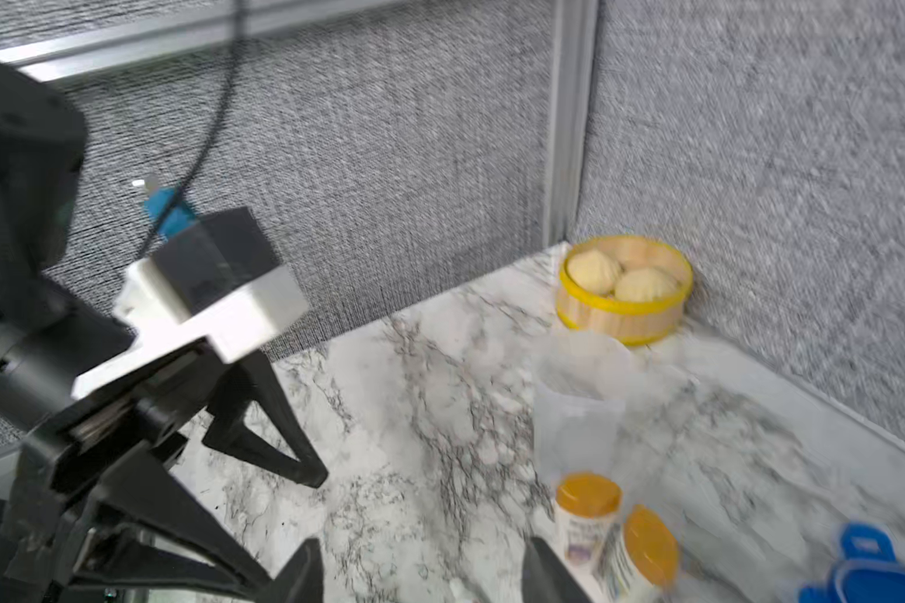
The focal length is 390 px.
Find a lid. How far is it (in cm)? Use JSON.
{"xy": [588, 494], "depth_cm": 26.6}
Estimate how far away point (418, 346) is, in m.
0.584
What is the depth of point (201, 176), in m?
0.508
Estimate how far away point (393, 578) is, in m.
0.360
